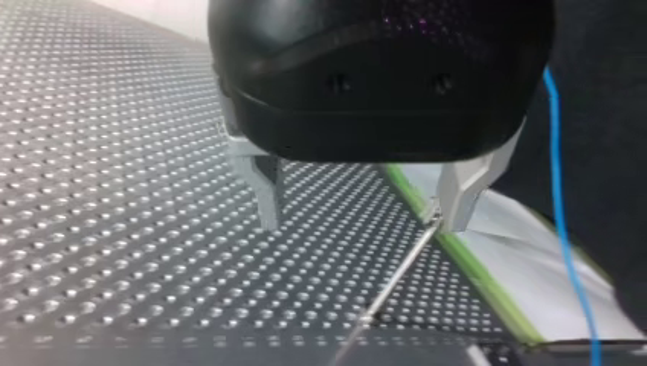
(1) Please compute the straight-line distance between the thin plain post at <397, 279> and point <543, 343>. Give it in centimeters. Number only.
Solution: 24.2
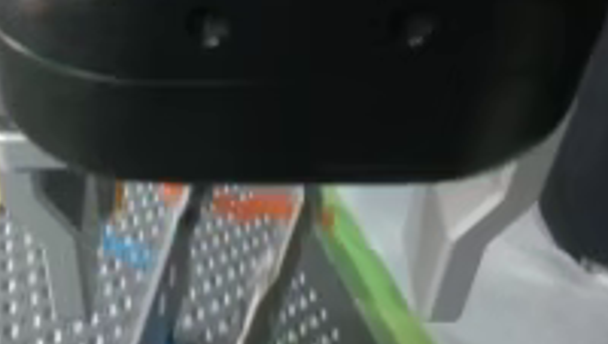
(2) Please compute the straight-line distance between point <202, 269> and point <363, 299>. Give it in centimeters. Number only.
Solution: 10.3
